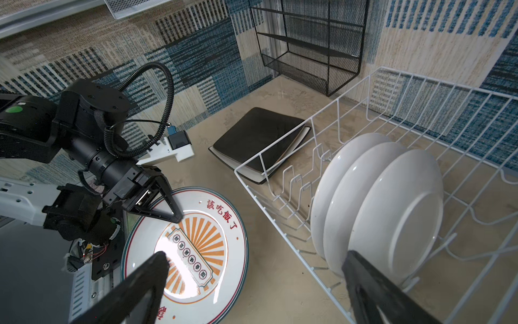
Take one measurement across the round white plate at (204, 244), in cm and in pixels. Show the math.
Real span: about 17.2 cm
Edge pixels: (160, 220), (230, 308)
Span in pixels = sqrt((230 - 160)^2 + (308 - 220)^2) = 112 px
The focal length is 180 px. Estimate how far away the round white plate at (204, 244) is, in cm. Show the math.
Distance from the camera = focal length * real span / span in pixels = 180 * 17.2 / 112 = 27.6 cm
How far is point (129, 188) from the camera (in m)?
0.26
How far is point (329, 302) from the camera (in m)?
0.29
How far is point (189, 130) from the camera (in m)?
0.68
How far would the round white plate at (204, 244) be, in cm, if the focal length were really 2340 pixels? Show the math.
Distance from the camera = focal length * real span / span in pixels = 2340 * 17.2 / 112 = 359.4 cm
